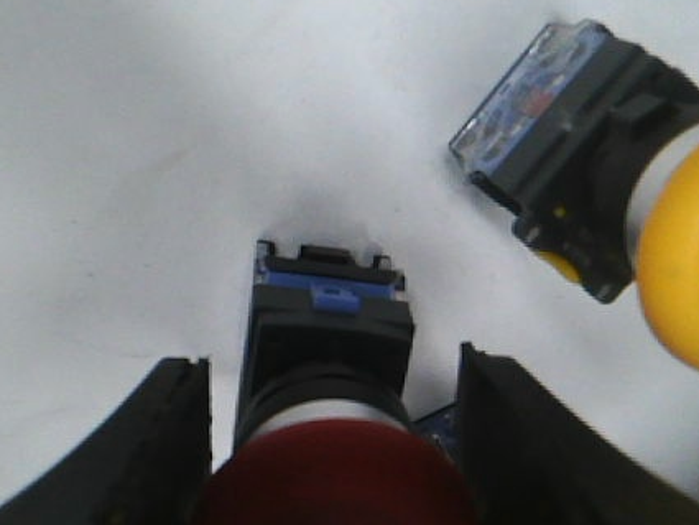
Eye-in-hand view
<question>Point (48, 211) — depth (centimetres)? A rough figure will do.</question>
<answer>16 centimeters</answer>
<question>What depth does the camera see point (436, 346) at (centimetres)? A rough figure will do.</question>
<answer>19 centimeters</answer>
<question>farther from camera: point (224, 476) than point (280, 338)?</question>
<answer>Nope</answer>
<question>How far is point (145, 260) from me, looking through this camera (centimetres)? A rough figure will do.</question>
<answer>16 centimeters</answer>
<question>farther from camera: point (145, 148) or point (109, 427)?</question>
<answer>Point (145, 148)</answer>
